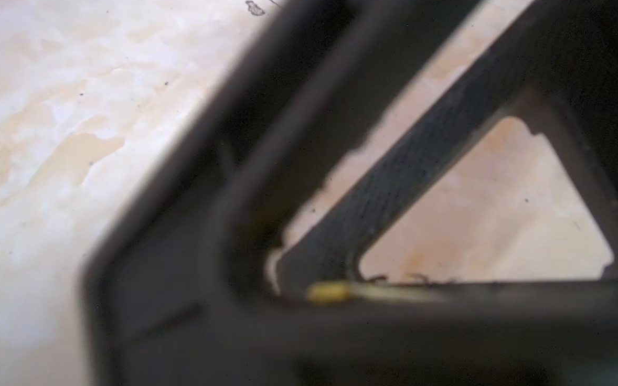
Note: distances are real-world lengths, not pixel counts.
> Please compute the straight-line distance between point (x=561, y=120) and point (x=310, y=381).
0.063 m.
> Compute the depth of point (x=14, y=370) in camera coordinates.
0.134 m.
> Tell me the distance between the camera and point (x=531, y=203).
0.149 m.
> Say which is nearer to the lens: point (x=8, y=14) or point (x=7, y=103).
Point (x=7, y=103).
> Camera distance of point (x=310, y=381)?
0.025 m.
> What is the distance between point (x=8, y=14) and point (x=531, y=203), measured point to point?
0.345 m.
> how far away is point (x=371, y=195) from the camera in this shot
0.065 m.
